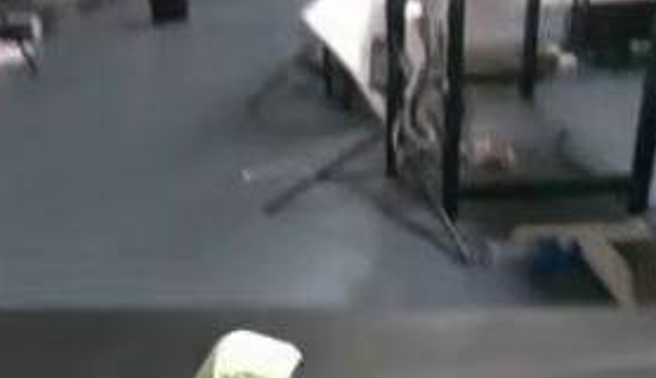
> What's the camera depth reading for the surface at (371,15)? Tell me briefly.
The depth of the surface at (371,15) is 3.17m.
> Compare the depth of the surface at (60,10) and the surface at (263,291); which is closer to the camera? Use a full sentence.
Comparing how far the surface at (60,10) and the surface at (263,291) are from the camera, the nearer is the surface at (263,291).
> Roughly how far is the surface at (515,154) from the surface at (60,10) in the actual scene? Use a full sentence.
The distance from the surface at (515,154) to the surface at (60,10) is 3.94m.
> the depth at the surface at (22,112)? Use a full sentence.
The estimated depth of the surface at (22,112) from the camera is 3.41m.
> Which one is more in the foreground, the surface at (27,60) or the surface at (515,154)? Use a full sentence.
Comparing how far the surface at (27,60) and the surface at (515,154) are from the camera, the nearer is the surface at (515,154).
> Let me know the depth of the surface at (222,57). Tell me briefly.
Measured from the camera, the surface at (222,57) is 4.07m away.
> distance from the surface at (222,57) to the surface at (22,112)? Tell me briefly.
The surface at (222,57) and the surface at (22,112) are 1.12m apart.
